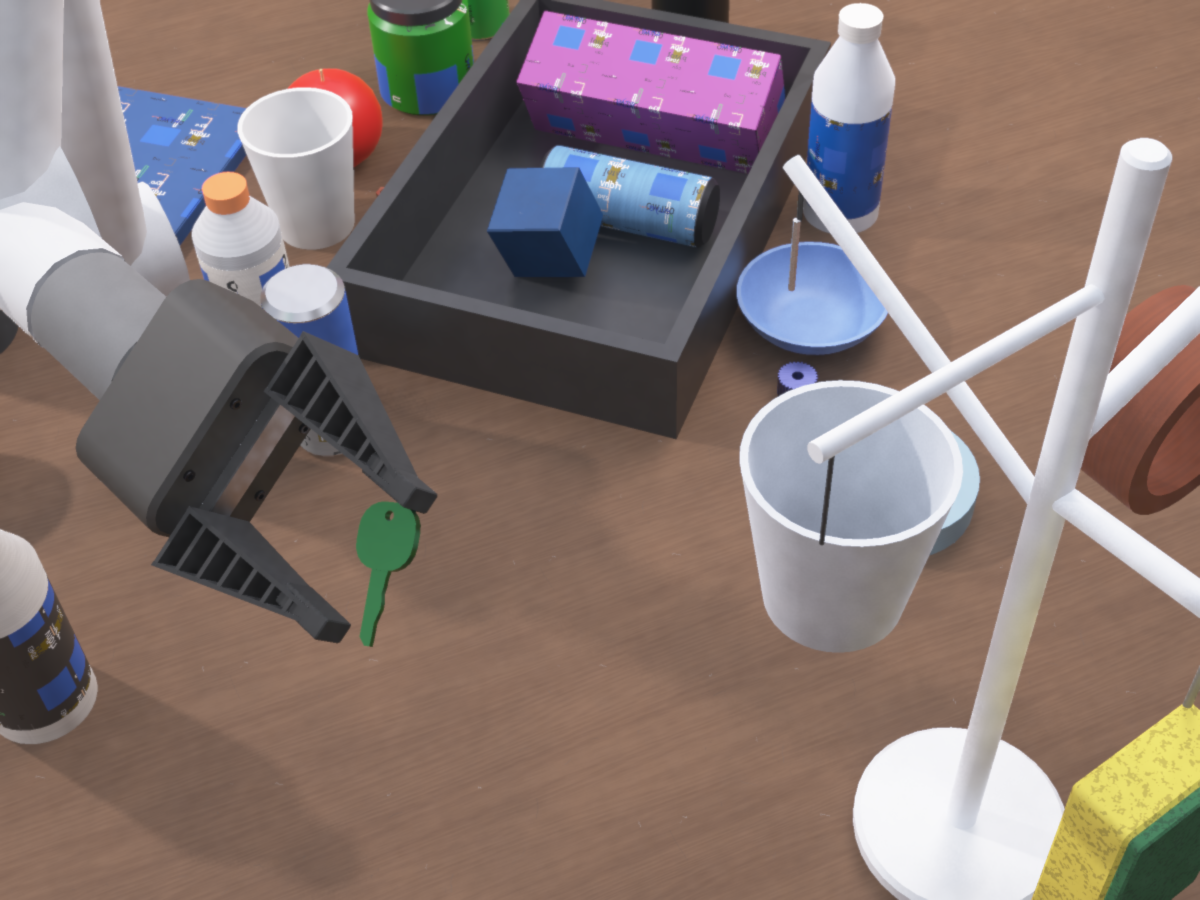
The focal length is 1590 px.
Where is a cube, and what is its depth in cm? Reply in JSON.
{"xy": [545, 222], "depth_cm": 113.5}
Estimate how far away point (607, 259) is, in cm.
120.7
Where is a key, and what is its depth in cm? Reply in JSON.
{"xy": [384, 555], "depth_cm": 59.7}
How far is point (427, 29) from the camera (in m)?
1.276
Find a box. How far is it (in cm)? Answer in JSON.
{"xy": [651, 91], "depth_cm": 122.9}
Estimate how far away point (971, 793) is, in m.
0.840
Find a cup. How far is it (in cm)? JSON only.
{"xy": [864, 503], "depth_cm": 64.9}
